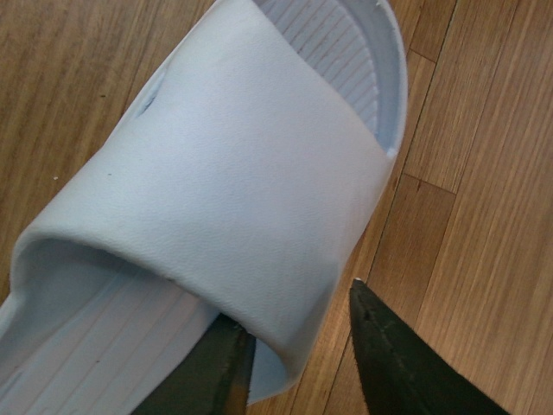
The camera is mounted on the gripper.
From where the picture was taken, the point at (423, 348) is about 7.0 cm away.
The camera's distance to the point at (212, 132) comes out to 8.0 cm.
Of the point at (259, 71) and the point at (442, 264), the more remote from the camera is the point at (442, 264).
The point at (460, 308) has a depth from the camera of 18.4 cm.
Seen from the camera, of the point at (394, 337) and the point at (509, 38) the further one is the point at (509, 38).
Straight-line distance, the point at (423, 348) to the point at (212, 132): 6.6 cm.
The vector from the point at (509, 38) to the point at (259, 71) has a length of 17.3 cm.
